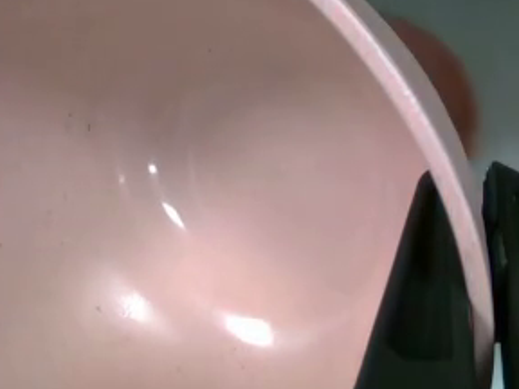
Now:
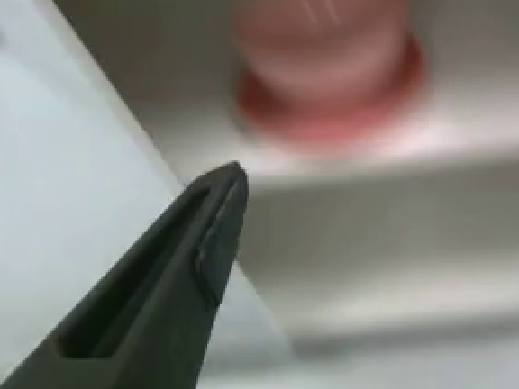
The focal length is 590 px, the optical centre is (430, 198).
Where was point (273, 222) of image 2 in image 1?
hidden
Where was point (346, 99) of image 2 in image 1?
hidden
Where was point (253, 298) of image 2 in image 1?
out of view
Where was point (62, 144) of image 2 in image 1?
out of view
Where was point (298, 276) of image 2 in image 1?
hidden
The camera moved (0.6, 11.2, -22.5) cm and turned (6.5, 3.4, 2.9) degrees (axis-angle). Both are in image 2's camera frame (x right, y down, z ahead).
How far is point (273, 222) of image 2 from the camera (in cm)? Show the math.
In image 1: hidden, so can't triangulate
Estimated depth ≈ 77.2 cm
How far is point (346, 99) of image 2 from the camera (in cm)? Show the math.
In image 1: hidden, so can't triangulate
Estimated depth ≈ 47.7 cm
